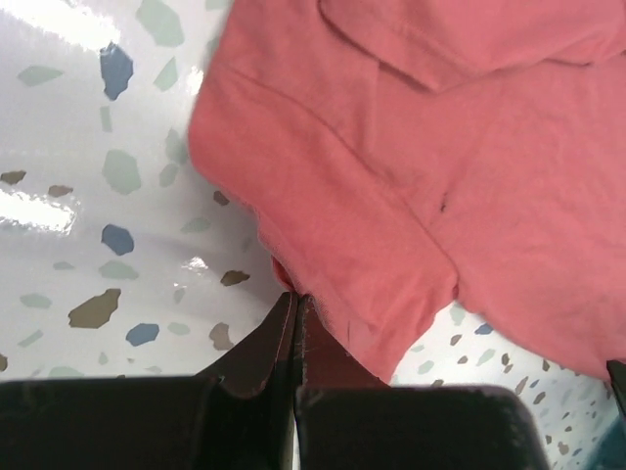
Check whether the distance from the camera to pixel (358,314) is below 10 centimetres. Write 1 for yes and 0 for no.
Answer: 0
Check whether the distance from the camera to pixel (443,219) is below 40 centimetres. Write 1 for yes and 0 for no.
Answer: 1
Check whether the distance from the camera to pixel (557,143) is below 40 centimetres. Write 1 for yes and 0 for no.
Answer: 1
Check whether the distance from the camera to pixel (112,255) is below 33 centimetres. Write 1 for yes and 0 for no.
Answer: 1
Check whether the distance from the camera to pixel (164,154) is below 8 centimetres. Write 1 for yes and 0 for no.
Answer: 0
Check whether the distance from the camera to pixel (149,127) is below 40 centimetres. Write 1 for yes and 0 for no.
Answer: 1
